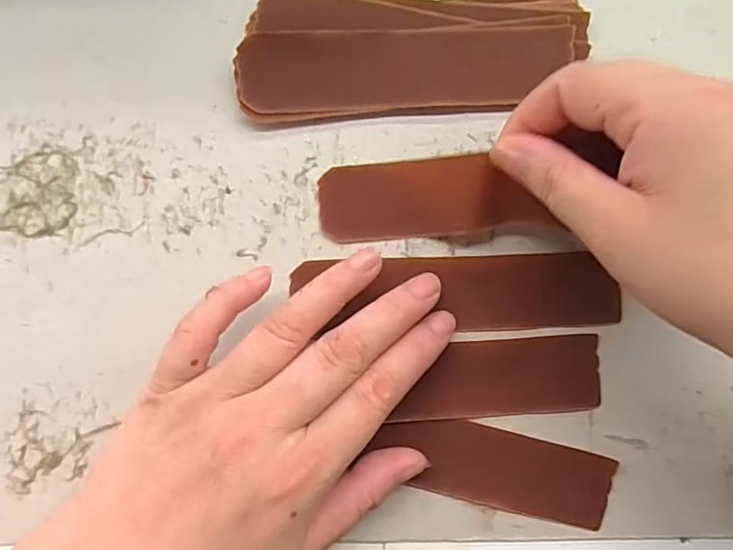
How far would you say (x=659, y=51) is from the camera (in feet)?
0.819

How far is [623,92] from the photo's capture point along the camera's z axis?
0.579 feet

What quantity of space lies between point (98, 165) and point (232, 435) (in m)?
0.127

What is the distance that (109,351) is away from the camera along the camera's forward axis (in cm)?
23.2

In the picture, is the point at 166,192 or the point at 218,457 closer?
the point at 218,457

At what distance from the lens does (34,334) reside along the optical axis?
0.230 m

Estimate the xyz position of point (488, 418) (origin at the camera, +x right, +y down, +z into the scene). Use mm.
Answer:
(52, 61, 238)

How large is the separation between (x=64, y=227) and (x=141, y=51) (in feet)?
0.263

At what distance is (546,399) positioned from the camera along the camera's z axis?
0.791 ft

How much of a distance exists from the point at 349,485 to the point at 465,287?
93 millimetres

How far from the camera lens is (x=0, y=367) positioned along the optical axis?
0.228m

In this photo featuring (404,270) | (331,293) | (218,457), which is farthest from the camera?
(404,270)

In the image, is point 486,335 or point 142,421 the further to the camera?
point 486,335

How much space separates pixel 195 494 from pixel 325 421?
4.9 centimetres

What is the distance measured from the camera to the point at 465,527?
23.6cm

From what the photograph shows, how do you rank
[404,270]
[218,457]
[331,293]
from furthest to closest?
[404,270] > [331,293] > [218,457]

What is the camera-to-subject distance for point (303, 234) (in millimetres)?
238

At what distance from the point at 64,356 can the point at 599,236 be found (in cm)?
21.0

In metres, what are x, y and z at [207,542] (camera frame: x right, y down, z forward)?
(-0.053, 0.089, 0.188)

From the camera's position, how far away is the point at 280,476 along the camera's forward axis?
0.190m

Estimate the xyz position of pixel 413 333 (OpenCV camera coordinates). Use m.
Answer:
(0.019, 0.023, 0.223)

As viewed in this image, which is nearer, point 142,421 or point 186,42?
point 142,421

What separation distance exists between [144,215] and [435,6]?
15.1 cm
